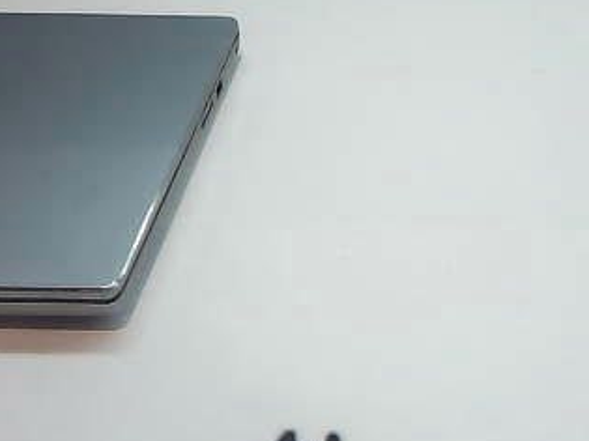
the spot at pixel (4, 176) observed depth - 0.37 meters
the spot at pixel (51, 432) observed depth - 0.29 meters
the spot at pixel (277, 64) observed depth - 0.48 meters
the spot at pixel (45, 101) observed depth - 0.42 meters
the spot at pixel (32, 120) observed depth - 0.41 meters
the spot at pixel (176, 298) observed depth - 0.33 meters
